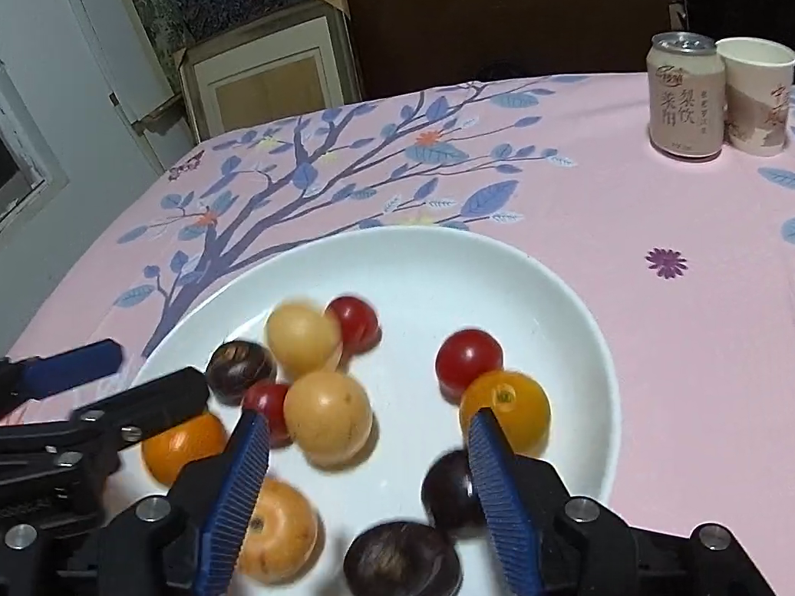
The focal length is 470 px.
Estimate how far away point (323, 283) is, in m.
0.295
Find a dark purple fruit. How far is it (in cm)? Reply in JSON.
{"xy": [404, 568], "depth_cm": 14.6}
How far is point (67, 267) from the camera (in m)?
1.212
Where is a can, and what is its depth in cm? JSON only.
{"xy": [684, 62], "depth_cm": 25.0}
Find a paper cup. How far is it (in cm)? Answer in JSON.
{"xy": [749, 110], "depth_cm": 25.4}
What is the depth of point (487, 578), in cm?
15.0
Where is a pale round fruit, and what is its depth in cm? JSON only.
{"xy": [327, 408], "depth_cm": 19.7}
